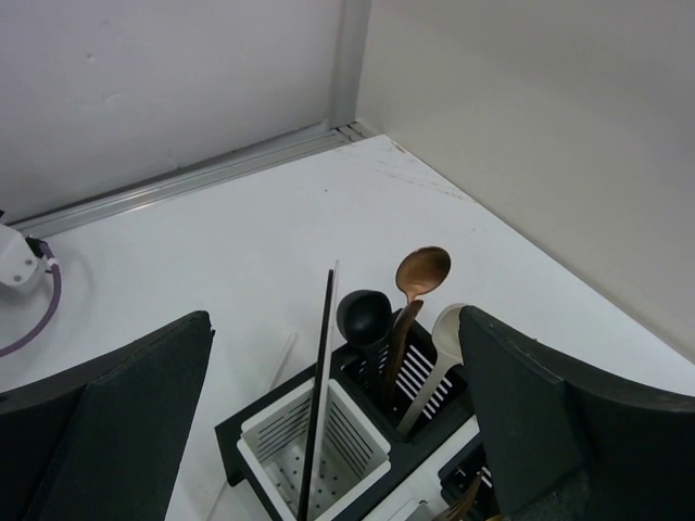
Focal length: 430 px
In the left-right direction, the white spoon at (445, 331) is displaced from the claw by 84 millimetres to the right.
The image puts the white spoon at (445, 331) at a depth of 349 millimetres.
